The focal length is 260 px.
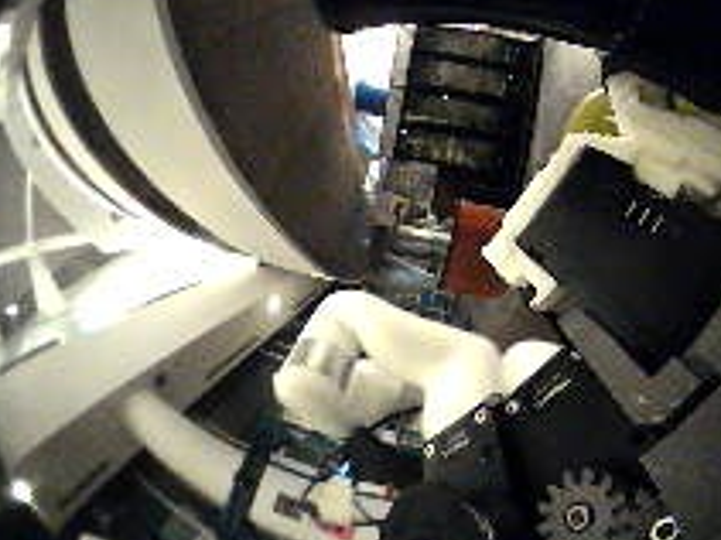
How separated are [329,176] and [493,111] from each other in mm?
2333

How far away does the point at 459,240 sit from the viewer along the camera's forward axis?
2.556 metres

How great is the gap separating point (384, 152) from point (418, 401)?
11.276ft

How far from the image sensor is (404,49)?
237.8 cm

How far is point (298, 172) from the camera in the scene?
7.866 ft

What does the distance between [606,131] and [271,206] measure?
2251mm

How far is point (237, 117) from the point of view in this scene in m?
1.490

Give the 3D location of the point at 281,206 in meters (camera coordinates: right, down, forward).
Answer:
(-0.726, -0.553, 2.322)

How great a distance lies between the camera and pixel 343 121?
2833mm

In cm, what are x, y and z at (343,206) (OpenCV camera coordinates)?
(-25.3, -86.2, 355.9)

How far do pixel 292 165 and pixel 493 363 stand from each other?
2.380 metres

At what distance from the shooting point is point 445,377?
274 mm

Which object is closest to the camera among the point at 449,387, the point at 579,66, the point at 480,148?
the point at 449,387

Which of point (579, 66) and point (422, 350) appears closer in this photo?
point (422, 350)

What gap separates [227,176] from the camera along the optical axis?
1671mm

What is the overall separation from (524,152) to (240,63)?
3122mm

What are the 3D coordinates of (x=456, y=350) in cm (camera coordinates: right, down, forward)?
(10.9, 9.8, 29.0)

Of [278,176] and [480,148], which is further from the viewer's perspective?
[480,148]

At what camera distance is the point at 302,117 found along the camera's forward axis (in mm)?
2130

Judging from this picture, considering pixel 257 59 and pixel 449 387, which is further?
pixel 257 59

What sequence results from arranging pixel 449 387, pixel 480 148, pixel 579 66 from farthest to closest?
1. pixel 480 148
2. pixel 579 66
3. pixel 449 387

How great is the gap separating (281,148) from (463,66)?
8.549 feet

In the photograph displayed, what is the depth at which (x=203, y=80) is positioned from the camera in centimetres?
112.2
